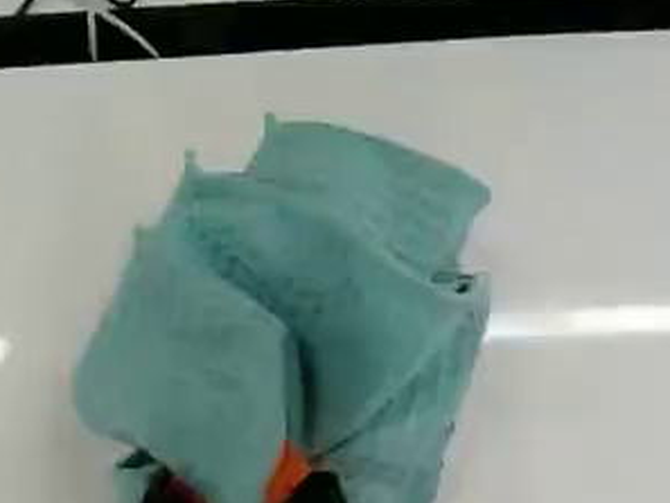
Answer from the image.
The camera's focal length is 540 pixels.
What is the distance between the camera and the spot at pixel (102, 14)?
It's about 284 mm away.

What distance separates the spot at pixel (355, 483) from the camera?
I'd say 142 mm.

In the actual world, the spot at pixel (102, 14) is how far from the spot at pixel (10, 346)?
Approximately 176 mm.

Do you think the spot at pixel (235, 339) or the spot at pixel (10, 346) is closer to the camera?
The spot at pixel (235, 339).

